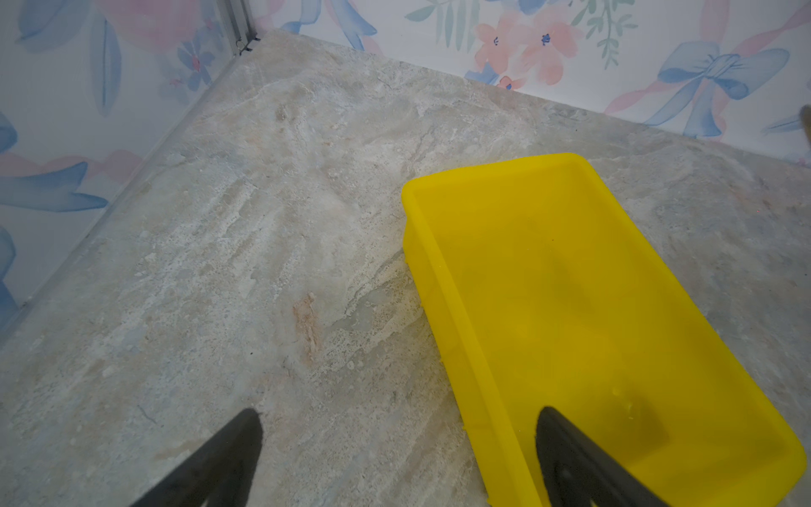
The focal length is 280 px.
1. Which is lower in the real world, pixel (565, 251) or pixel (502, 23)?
Pixel (565, 251).
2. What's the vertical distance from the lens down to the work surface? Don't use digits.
Two hundred forty-three millimetres.
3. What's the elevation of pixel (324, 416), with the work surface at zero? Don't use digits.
Zero millimetres.
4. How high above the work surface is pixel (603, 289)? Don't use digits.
Thirty millimetres.
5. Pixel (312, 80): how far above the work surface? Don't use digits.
Zero millimetres.
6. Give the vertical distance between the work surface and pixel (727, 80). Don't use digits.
Sixty-one millimetres.
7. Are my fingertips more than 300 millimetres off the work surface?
No.
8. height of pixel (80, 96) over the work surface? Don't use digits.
Thirty-eight millimetres.
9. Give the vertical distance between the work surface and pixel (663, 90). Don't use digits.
Thirty-three millimetres.
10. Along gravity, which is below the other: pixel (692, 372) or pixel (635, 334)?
Pixel (635, 334).
